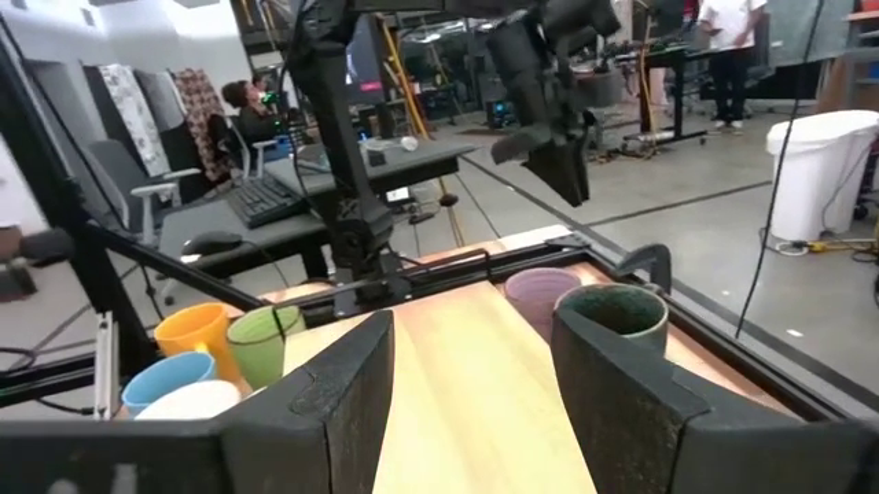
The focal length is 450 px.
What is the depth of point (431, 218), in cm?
364.4
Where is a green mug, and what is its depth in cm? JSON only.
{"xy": [254, 338], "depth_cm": 53.7}
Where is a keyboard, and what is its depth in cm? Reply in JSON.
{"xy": [264, 203], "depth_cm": 114.1}
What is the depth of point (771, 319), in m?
1.849
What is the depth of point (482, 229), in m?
3.311
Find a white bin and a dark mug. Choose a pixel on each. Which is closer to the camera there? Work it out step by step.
White bin: pixel (831, 136), depth ≈ 210.4 cm
Dark mug: pixel (621, 306), depth ≈ 44.9 cm
Depths: 44.9 < 210.4
Closer to the camera: dark mug
